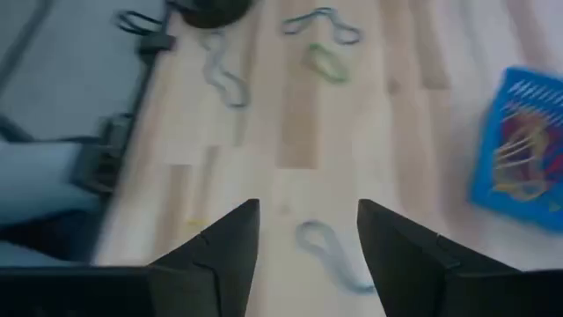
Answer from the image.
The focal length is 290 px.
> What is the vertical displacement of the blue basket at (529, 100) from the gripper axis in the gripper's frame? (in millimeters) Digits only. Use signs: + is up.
7
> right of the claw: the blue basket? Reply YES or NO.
YES
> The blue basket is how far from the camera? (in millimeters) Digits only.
312
